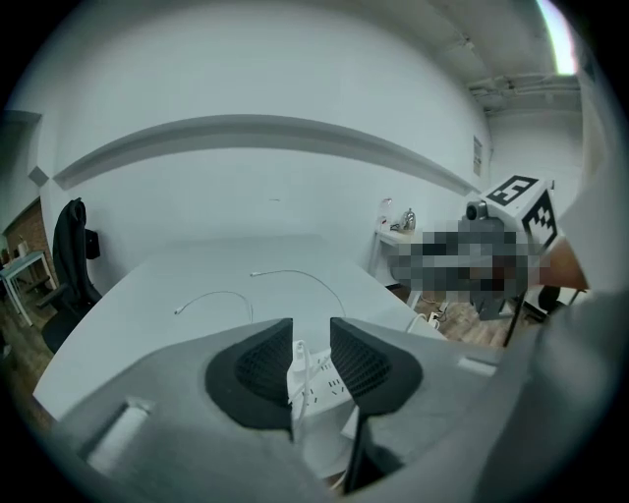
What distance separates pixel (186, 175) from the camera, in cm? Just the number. 73.7
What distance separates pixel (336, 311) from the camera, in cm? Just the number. 36.3
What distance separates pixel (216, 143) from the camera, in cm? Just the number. 73.4
